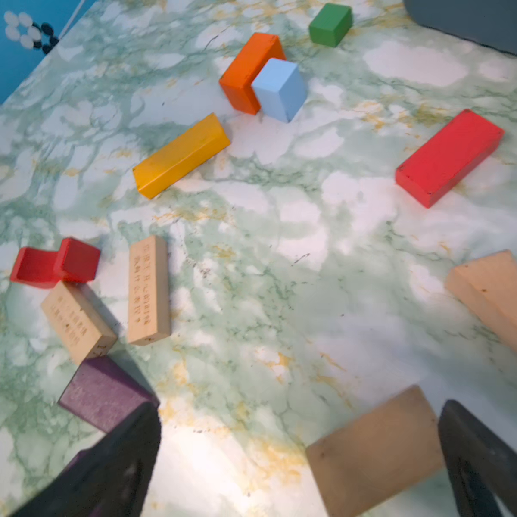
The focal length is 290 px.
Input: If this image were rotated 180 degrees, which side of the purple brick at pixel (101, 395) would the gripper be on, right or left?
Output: left
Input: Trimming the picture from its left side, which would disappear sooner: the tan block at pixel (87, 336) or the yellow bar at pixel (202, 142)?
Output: the tan block
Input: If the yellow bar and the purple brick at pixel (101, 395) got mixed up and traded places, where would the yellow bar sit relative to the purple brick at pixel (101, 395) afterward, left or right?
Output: left
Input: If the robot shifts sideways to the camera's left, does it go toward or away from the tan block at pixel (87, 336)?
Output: toward
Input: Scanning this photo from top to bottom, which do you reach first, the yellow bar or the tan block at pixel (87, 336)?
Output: the yellow bar
